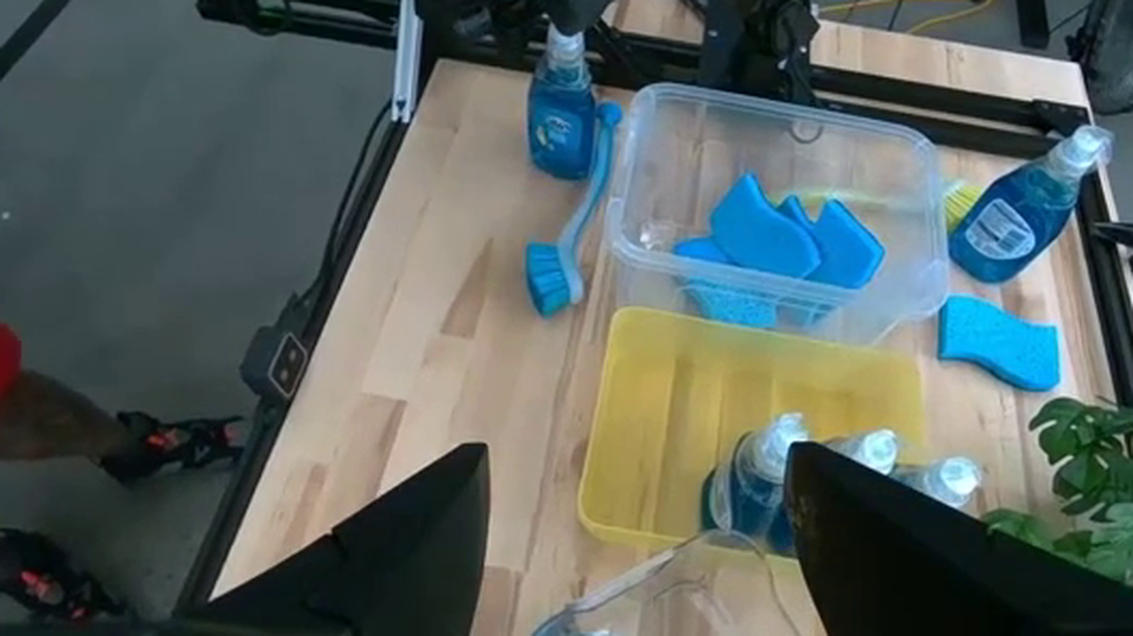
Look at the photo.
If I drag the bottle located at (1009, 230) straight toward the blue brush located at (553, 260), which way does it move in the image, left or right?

left

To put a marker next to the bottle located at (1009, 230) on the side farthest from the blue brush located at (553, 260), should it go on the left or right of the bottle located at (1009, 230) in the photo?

right

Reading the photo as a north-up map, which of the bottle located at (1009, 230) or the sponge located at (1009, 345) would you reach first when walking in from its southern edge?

the sponge

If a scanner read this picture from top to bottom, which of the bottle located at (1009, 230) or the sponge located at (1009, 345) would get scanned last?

the sponge

